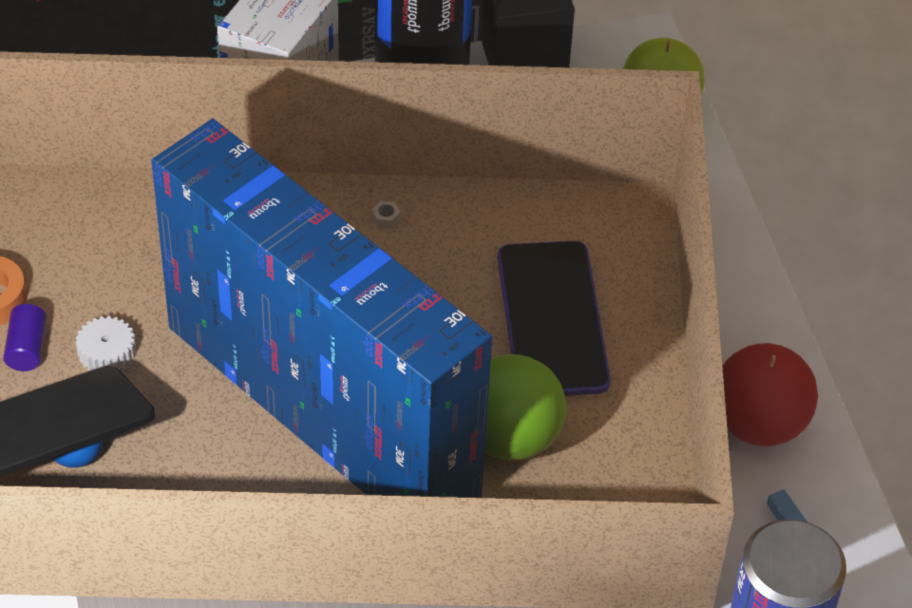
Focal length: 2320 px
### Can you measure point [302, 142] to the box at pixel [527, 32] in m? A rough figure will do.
Roughly 0.2 m.

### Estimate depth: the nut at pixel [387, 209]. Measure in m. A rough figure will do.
Roughly 1.8 m.

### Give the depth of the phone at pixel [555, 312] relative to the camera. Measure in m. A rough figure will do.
Roughly 1.7 m.

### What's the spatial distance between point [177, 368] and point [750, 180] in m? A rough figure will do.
Roughly 1.5 m.

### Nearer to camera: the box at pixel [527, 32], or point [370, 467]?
Point [370, 467].

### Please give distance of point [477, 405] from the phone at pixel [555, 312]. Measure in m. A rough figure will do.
Roughly 0.2 m.

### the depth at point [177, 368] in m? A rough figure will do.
Roughly 1.7 m.

